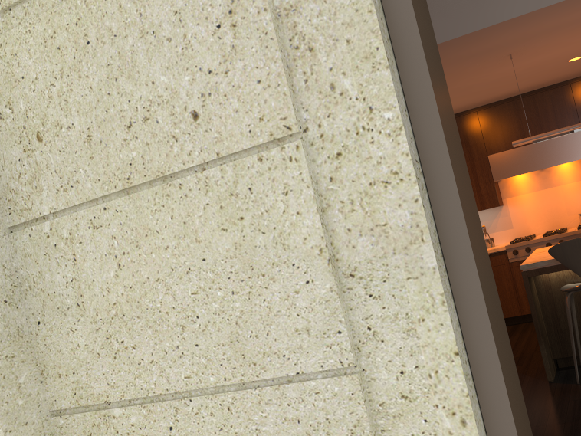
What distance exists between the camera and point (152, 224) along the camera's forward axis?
1.73 meters

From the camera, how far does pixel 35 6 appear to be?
6.16 ft

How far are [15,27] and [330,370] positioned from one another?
1.26 meters

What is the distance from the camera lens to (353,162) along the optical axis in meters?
1.49

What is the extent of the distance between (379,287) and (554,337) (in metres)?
4.33

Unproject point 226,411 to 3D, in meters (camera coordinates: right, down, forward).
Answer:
(-0.16, 0.47, 1.66)

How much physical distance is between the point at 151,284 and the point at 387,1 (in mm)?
893

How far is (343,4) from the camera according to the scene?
1476 millimetres

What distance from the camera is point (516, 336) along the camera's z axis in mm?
7060

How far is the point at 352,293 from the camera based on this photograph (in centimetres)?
151

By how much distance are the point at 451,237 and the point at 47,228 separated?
1112mm

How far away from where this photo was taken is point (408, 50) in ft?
4.81

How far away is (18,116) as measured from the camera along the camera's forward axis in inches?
75.7

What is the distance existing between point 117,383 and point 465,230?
1007mm

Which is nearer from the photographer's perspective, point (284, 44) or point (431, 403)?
point (431, 403)

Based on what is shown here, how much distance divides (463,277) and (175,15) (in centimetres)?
91

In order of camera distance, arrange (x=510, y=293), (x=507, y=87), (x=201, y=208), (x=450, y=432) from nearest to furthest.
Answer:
(x=450, y=432), (x=201, y=208), (x=507, y=87), (x=510, y=293)

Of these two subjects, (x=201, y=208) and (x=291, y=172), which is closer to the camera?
(x=291, y=172)

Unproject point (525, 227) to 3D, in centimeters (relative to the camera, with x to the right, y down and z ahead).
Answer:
(287, 11, 818)

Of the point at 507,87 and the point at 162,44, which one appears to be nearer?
the point at 162,44

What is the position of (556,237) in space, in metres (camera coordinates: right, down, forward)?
(2.94, 0.22, 7.40)

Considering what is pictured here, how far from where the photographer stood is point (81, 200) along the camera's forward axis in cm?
183

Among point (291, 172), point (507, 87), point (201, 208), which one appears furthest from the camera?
point (507, 87)
